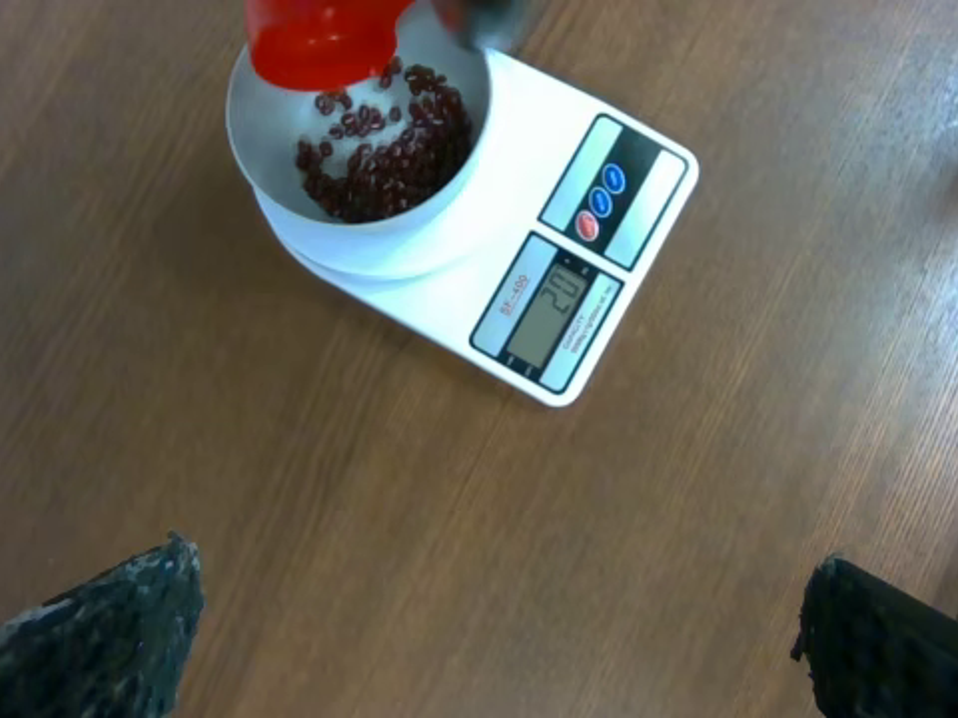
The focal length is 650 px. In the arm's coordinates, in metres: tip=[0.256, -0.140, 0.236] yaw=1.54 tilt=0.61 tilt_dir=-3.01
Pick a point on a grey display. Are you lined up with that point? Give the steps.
Grey display: at (549, 306)
Where the gripper would land, going straight down: (561, 496)
Gap right in the image: about -0.005 m
Gap up in the image: about 0.096 m
Image right, in the arm's axes = (cos(yaw), sin(yaw)) = (cos(1.54), sin(1.54)) = (0.031, 1.000)
Image up, in the arm's axes = (-sin(yaw), cos(yaw)) = (-1.000, 0.031)
Move = gap right * image right + gap up * image up = -0.005 * (0.031, 1.000) + 0.096 * (-1.000, 0.031) = (-0.096, -0.002) m
Target = tip + move = (0.256, -0.140) + (-0.096, -0.002) = (0.160, -0.142) m
Length of the move = sqrt((-0.096)^2 + (-0.002)^2) = 0.096 m
Lined up (within 0.02 m)? 0.096 >= 0.02, so no
